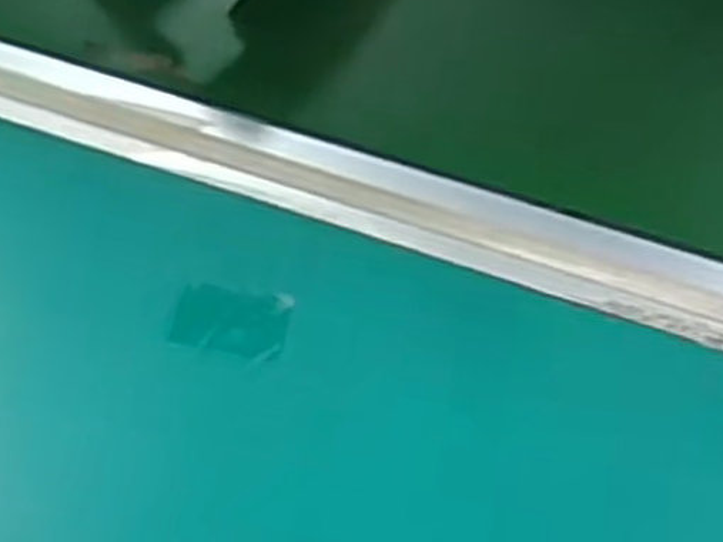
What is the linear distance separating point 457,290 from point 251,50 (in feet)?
0.458

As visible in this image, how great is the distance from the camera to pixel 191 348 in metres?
0.344

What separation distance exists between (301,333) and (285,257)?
1.16 inches

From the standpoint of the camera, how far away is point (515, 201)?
389mm

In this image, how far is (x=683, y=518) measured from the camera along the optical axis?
0.339 meters

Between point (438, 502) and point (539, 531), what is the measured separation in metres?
0.034

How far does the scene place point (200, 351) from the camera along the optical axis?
34.4cm

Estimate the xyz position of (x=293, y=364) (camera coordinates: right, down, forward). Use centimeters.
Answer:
(-2.4, 3.1, 34.8)

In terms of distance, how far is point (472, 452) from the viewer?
35.1cm

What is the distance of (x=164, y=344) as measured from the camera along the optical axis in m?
0.344

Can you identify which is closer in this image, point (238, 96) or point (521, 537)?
point (521, 537)

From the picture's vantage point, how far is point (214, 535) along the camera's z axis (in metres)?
0.327

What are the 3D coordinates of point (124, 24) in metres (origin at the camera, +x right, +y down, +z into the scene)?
(-0.101, -0.104, 0.424)

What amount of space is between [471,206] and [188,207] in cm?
10.6

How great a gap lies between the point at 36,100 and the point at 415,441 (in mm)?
202

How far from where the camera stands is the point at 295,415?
344 millimetres

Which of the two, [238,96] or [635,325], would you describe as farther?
[238,96]

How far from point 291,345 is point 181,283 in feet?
0.147

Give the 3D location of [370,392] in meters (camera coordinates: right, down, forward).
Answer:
(0.003, 0.041, 0.351)

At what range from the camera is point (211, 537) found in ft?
1.071
